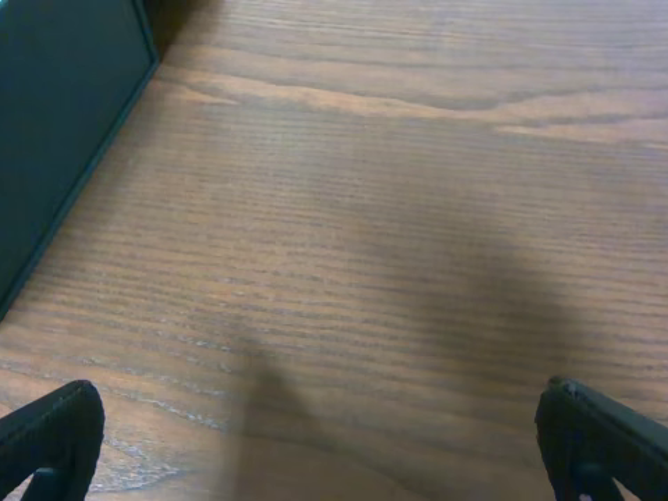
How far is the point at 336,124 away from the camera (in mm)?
237

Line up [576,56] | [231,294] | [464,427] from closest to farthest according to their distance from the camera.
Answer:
[464,427], [231,294], [576,56]

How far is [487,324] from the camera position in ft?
0.582

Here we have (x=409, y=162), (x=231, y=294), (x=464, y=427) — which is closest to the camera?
(x=464, y=427)

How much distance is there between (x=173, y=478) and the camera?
14.4 centimetres

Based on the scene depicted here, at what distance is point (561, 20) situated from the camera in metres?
0.299

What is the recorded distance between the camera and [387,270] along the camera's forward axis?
0.189 m

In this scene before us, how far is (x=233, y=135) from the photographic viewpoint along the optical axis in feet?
0.754

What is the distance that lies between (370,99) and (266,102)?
0.188 feet

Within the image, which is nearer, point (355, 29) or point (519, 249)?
point (519, 249)

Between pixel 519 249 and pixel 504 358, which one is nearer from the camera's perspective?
pixel 504 358

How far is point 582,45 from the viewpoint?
285 mm

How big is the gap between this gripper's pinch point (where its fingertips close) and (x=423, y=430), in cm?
7.4

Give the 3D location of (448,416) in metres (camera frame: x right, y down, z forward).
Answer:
(0.040, 0.058, 0.158)

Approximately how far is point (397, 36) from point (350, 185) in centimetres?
12.8

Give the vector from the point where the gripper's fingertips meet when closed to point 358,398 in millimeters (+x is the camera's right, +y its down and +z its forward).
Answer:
(13, 18, 65)

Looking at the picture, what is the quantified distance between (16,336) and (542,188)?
235 millimetres

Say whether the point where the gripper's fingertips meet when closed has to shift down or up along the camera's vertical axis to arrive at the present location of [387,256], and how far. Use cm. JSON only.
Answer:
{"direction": "up", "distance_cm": 3.2}

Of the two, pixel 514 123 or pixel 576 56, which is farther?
pixel 576 56

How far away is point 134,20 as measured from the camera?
22.4 cm

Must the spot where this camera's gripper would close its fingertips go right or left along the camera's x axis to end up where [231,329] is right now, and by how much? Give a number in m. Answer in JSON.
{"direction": "left", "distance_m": 0.035}

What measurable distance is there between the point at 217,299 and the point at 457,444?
0.102m

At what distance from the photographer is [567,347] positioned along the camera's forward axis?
0.570ft

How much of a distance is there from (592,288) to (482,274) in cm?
4.4

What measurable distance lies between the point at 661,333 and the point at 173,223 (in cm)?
20.4

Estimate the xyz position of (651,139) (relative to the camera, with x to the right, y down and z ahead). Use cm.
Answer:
(16.5, -5.8, 23.9)

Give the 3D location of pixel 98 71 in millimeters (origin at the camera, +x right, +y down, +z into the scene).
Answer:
(-110, -83, 204)
